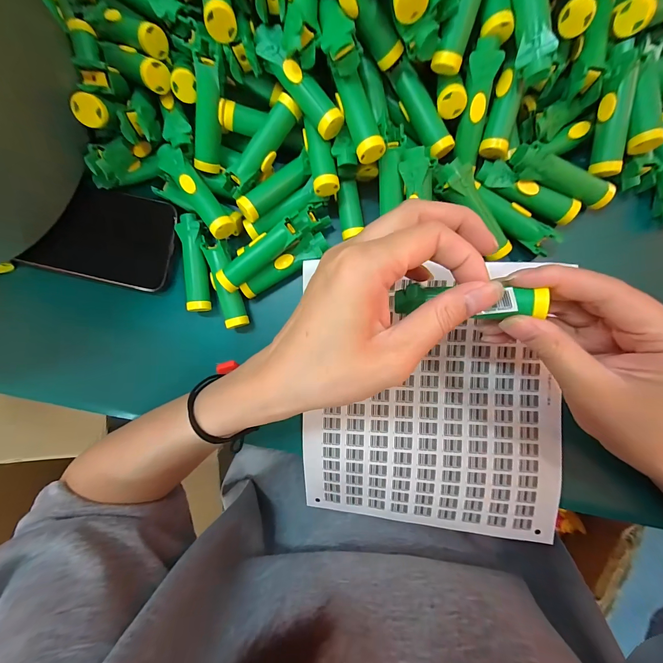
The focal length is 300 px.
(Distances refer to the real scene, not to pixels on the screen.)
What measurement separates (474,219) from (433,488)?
21.3 cm

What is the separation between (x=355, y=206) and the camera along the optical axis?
9.65 inches

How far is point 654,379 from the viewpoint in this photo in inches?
5.79

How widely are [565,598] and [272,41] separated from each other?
0.475m

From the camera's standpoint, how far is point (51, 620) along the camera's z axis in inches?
6.45

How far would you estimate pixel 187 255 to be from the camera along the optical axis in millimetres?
252

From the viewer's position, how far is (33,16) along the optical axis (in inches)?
8.60

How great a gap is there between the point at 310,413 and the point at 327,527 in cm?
13.2

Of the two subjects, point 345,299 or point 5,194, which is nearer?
point 345,299

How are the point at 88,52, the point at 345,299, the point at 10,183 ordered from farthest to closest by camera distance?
the point at 88,52 → the point at 10,183 → the point at 345,299

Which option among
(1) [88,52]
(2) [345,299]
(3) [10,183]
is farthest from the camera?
(1) [88,52]

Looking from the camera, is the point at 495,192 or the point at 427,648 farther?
the point at 495,192

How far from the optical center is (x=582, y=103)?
0.219m

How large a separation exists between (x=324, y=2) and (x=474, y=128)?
0.129 metres

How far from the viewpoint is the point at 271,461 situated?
37.9cm

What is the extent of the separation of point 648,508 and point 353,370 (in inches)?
11.66

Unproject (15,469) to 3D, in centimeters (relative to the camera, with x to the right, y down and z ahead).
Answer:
(-63.4, 27.7, 60.2)

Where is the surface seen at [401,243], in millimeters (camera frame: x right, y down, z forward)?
(31, -39, 134)

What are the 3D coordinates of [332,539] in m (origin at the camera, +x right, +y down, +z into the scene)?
(0.001, 0.199, 0.287)

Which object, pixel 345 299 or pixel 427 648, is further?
pixel 427 648

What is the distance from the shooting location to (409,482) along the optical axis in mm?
255

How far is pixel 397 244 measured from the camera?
13.4 cm

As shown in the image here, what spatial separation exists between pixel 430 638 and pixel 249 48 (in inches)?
15.96
